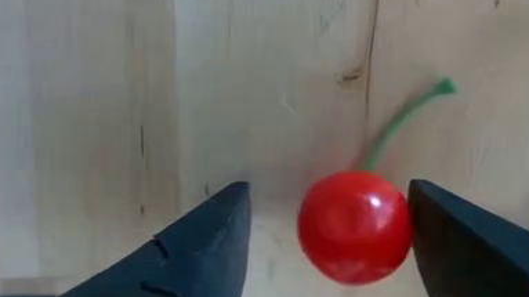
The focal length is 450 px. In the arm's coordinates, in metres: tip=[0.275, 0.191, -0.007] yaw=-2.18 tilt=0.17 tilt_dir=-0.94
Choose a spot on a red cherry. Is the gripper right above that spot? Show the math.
Red cherry: at (354, 225)
Going straight down, the gripper lands at: (339, 206)
Error right in the picture ≈ 0.000 m
Error up in the picture ≈ 0.001 m
Picture right, in the arm's axes = (cos(yaw), sin(yaw)) = (cos(-2.18), sin(-2.18)) = (-0.572, -0.820)
Picture up, in the arm's axes = (-sin(yaw), cos(yaw)) = (0.820, -0.572)
Move = error right × picture right + error up × picture up = 0.000 × (-0.572, -0.820) + 0.001 × (0.820, -0.572) = (0.001, -0.001) m
New position = tip + move = (0.275, 0.191) + (0.001, -0.001) = (0.276, 0.190) m
Distance to move = √(0.001² + (-0.001)²) = 0.001 m
Lined up (within 0.02 m)? 0.001 < 0.02, so yes
